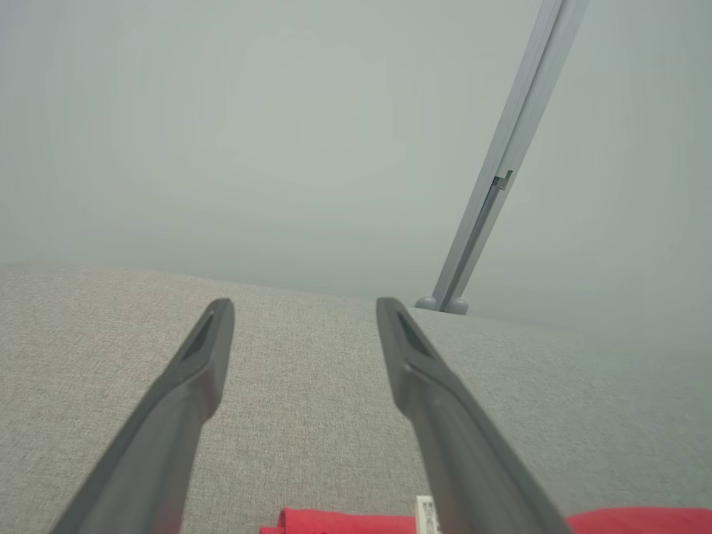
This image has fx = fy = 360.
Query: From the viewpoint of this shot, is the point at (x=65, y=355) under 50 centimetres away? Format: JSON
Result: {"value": true}
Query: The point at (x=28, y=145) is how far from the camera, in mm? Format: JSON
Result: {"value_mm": 534}
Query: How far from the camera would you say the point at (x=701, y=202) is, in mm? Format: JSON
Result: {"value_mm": 746}
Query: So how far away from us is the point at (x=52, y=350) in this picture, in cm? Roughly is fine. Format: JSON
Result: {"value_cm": 24}
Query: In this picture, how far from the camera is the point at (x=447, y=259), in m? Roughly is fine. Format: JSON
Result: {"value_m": 0.73}
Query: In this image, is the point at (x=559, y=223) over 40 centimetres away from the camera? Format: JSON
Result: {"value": true}
